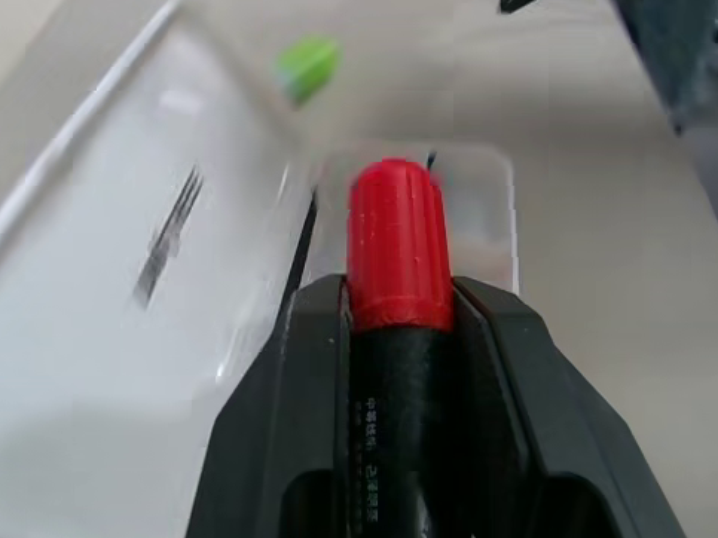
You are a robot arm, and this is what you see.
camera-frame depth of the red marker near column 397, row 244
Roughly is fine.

Roughly 0.09 meters.

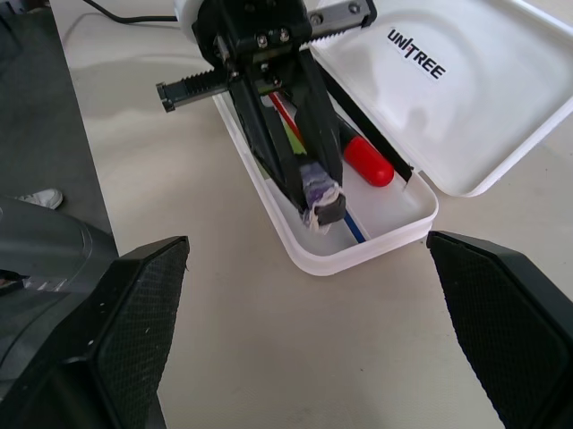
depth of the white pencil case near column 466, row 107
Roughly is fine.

Roughly 0.19 meters.

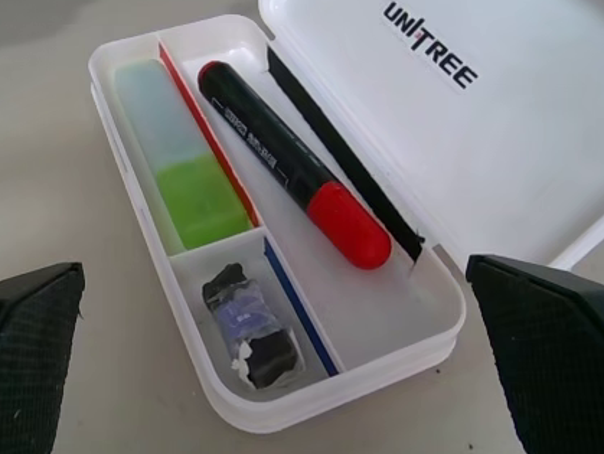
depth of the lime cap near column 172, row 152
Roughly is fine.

Roughly 0.23 meters.

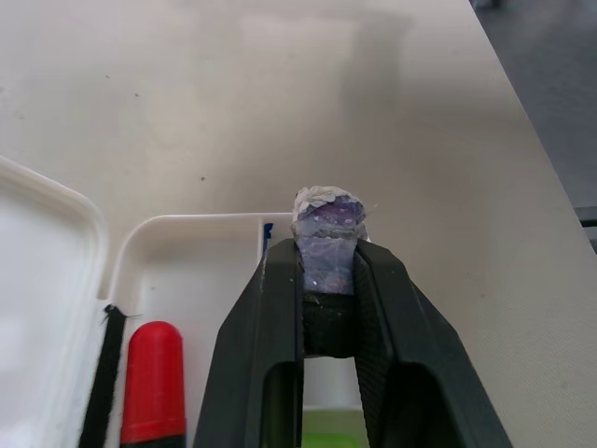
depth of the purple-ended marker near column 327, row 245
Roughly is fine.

Roughly 0.09 meters.

